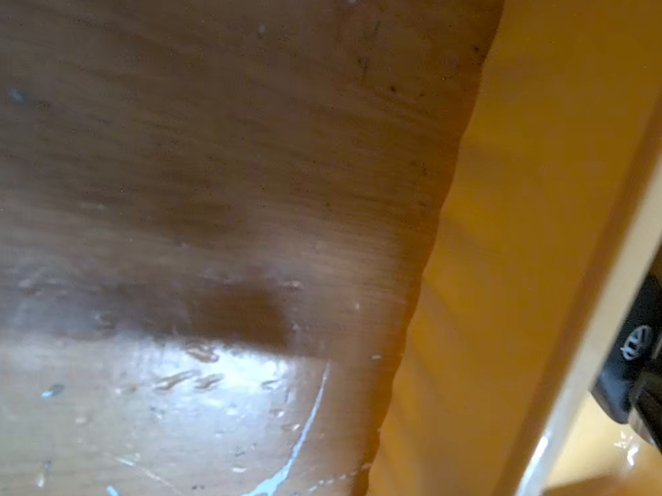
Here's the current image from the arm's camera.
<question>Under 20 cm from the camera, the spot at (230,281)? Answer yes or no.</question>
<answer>yes</answer>
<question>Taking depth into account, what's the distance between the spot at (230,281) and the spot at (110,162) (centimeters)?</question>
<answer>3 cm</answer>
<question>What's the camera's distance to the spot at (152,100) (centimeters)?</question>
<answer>9 cm</answer>
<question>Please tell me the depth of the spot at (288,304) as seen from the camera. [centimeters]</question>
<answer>11 cm</answer>
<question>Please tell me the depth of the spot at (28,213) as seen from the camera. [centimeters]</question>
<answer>9 cm</answer>
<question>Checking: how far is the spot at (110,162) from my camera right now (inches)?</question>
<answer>4 in</answer>
